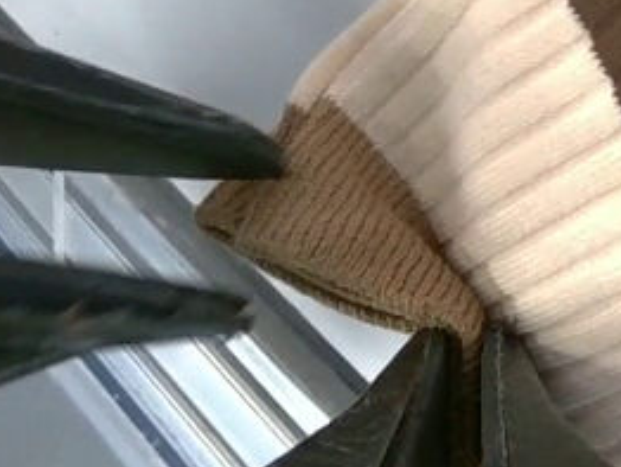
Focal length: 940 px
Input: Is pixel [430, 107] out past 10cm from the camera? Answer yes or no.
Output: Yes
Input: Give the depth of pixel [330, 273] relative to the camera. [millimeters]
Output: Roughly 141mm
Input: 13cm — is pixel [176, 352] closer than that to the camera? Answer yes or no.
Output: No
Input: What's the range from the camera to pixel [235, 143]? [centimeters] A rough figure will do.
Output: Roughly 14cm
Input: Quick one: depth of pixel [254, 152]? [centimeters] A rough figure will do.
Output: Roughly 14cm
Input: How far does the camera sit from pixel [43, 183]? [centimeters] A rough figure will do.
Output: Roughly 28cm
